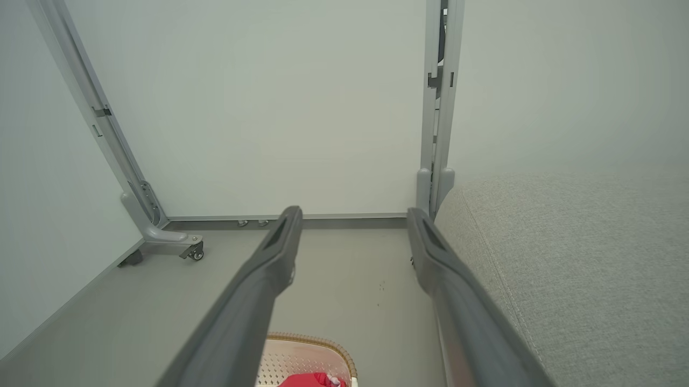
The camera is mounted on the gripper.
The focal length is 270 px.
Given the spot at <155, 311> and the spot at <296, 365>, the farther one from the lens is the spot at <155, 311>.
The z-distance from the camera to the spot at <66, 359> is 0.62 m.
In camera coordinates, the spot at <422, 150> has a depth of 0.77 m.
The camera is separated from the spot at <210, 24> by 0.66 m.
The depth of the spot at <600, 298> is 0.24 m.
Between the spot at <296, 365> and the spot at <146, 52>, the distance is 0.88 m.
